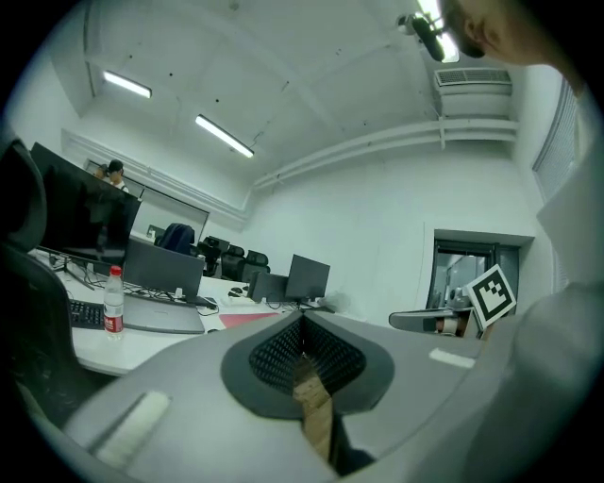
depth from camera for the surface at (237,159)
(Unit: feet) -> around 10.3 ft
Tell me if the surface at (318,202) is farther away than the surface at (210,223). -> no
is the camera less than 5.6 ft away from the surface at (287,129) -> no
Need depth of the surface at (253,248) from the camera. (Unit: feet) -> around 10.4 ft
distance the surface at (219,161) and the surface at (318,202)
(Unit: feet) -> around 9.1 ft
